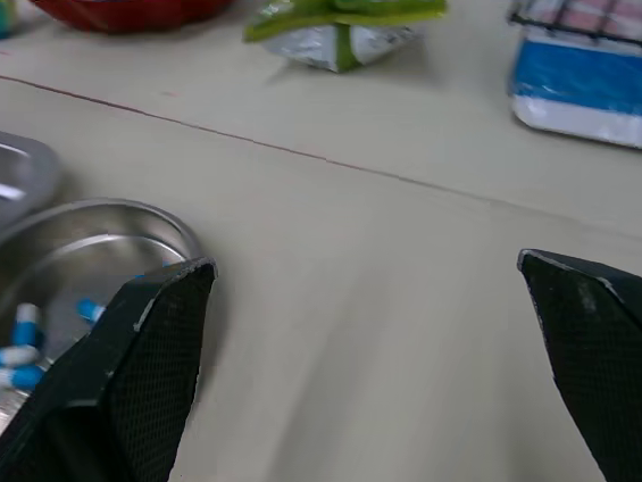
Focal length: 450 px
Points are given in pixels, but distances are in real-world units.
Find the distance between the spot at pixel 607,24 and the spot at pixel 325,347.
about 0.316 metres
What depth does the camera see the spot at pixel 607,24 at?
about 0.314 metres
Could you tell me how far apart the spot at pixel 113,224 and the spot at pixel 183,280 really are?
about 0.166 metres
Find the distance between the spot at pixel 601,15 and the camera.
about 0.323 metres
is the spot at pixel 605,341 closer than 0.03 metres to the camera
no
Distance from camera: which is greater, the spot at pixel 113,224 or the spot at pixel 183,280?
the spot at pixel 113,224
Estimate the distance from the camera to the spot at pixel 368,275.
about 0.215 metres
